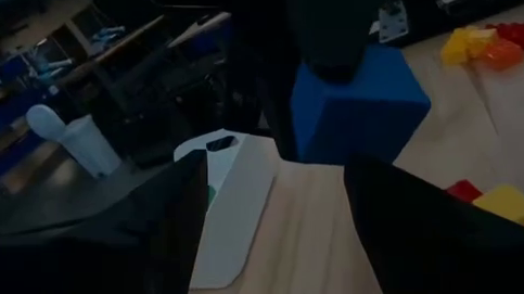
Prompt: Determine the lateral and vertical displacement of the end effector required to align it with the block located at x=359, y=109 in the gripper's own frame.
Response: 18 mm right / 23 mm up

